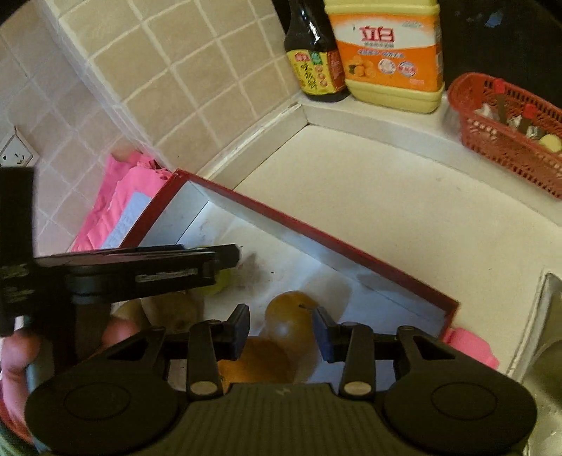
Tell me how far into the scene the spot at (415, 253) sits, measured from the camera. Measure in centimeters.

25 centimeters

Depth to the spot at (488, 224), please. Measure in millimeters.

238 millimeters

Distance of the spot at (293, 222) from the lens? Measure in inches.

7 inches

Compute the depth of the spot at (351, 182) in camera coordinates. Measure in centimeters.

33 centimeters

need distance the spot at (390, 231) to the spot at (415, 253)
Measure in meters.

0.04 meters

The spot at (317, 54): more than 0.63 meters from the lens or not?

no

